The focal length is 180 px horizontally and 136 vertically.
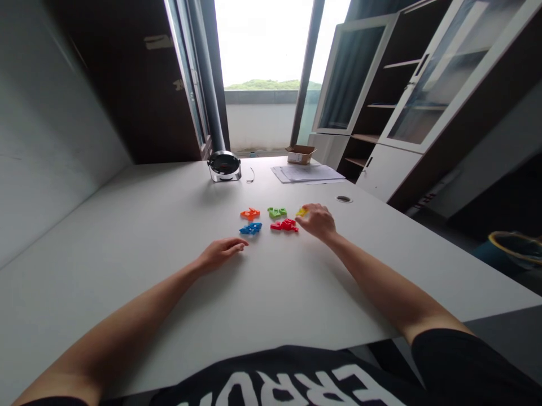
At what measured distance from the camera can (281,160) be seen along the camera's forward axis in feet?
3.749

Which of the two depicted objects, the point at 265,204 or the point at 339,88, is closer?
the point at 265,204

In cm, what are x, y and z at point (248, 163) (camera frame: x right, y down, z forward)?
(-14.4, -32.1, 106.9)

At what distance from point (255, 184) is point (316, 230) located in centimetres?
47.2

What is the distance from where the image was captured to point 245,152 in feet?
10.440

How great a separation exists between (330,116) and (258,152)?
56.33 inches

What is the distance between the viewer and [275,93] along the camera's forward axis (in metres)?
2.563

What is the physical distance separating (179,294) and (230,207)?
387 mm

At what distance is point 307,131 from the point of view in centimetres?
211.8

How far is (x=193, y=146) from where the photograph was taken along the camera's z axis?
1036mm

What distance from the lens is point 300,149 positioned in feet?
3.541

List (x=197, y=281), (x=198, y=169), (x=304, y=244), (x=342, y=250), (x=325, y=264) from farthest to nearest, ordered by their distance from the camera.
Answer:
(x=198, y=169) → (x=304, y=244) → (x=325, y=264) → (x=342, y=250) → (x=197, y=281)

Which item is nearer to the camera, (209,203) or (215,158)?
(209,203)

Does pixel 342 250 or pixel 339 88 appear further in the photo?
pixel 339 88

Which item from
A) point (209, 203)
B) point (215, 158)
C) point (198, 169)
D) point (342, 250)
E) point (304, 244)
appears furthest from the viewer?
point (198, 169)

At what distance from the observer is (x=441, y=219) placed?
6.081 feet

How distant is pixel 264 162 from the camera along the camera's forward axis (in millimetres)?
1104

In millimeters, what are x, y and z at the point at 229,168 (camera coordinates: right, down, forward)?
(-196, -217, 810)

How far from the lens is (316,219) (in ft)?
1.598

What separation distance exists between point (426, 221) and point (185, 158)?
2.274 metres

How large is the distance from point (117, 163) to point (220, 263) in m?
0.991

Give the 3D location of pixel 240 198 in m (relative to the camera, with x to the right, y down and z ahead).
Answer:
(-0.128, -0.026, 0.722)

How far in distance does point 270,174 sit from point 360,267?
2.301 feet
